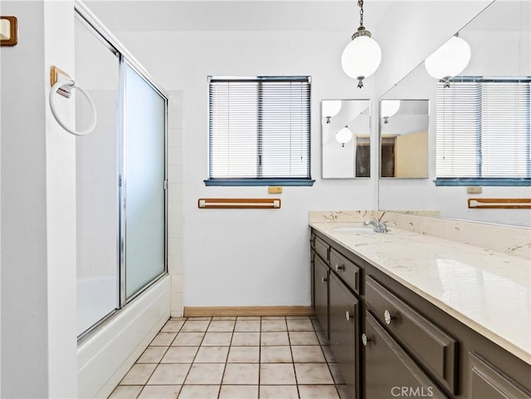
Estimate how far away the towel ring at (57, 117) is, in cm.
89.6
